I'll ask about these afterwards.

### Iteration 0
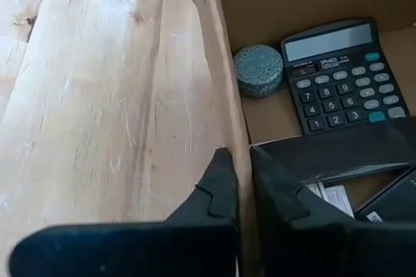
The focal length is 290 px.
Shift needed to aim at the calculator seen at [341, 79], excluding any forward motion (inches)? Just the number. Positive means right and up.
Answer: (3.5, 0.2)

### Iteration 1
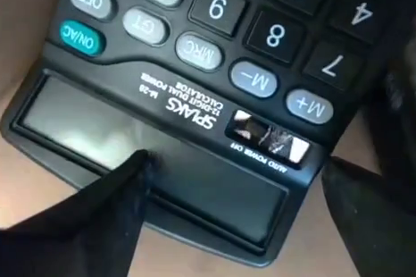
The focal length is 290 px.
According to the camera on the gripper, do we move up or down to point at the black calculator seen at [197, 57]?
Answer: up
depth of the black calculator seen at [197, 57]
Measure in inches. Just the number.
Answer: 3.9
